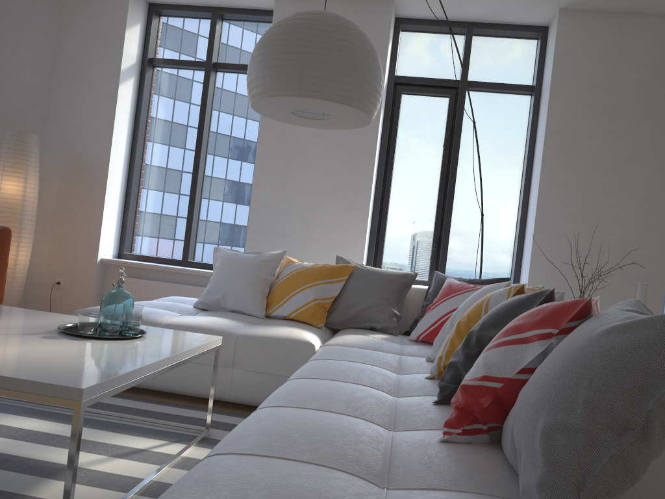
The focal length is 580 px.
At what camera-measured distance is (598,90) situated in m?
4.48

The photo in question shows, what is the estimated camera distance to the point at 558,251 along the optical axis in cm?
448

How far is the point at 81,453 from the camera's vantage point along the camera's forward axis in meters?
2.15

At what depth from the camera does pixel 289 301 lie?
350 cm

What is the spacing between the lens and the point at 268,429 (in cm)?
137

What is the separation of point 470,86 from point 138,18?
9.97 feet

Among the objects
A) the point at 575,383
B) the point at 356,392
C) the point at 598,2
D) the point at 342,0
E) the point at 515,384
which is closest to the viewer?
the point at 575,383

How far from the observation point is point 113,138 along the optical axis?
198 inches

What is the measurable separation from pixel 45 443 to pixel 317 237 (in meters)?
2.85

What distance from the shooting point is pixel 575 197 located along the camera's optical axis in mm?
4479

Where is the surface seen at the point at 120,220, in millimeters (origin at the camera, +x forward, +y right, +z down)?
(5313, -1956, -267)

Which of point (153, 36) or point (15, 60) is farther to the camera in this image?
point (153, 36)

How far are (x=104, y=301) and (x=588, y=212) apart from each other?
11.9 feet

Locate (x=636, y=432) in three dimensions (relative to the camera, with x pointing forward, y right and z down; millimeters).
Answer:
(965, 509, 306)

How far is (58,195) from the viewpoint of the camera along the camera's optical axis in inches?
200

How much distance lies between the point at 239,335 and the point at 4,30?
3777mm

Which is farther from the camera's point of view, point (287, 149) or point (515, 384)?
point (287, 149)

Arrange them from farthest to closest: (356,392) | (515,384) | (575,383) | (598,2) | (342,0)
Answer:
(342,0), (598,2), (356,392), (515,384), (575,383)

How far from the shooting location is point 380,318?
346cm

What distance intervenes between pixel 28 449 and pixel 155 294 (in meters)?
2.89

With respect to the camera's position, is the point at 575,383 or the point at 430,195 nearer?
the point at 575,383

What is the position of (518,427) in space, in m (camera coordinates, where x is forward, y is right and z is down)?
(1.16, 0.38, 0.36)

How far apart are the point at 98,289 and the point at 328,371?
358 centimetres
